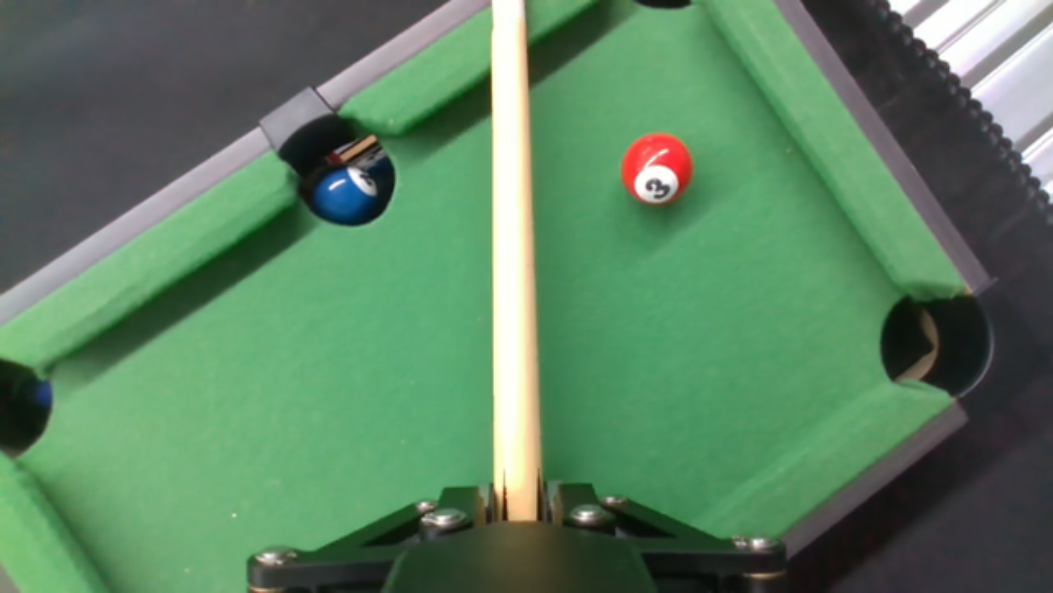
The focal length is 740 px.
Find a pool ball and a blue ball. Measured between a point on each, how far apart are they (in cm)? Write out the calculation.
Pool ball: at (655, 163), depth ≈ 26.0 cm
Blue ball: at (352, 196), depth ≈ 28.0 cm
Difference in the image plane ≈ 11.1 cm
Depth difference = 28.0 − 26.0 = 2.0 cm
Total distance = √(difference in the image plane² + depth difference²) = √(11.1² + 2.0²) = 11.3 cm
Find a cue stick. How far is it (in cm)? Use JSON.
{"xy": [517, 406], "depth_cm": 19.8}
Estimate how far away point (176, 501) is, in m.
0.267
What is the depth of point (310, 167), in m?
0.277
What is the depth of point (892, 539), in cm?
33.7
